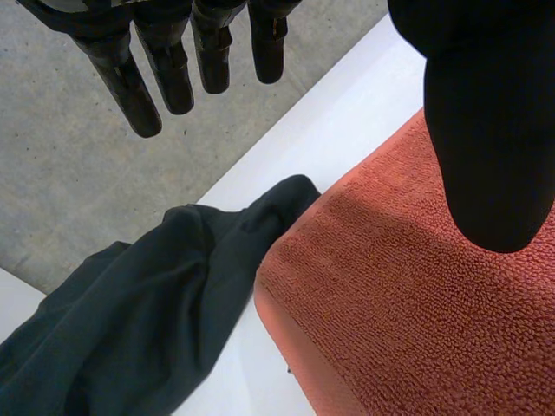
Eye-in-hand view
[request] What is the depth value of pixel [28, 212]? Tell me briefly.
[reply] Pixel [28, 212] sits about 53.4cm away.
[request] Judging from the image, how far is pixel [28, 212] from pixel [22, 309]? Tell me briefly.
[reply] About 14.9cm, straight-line.
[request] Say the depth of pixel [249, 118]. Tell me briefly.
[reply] About 60.6cm from the camera.
